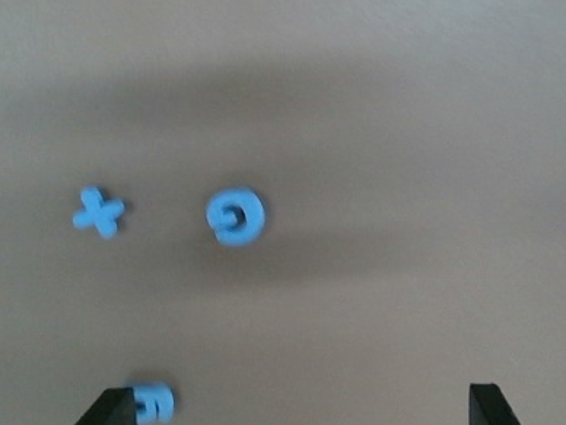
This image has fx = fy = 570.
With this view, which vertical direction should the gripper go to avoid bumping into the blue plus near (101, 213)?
down
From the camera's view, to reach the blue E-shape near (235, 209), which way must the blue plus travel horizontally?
right
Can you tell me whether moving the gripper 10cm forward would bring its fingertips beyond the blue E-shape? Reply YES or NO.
NO.
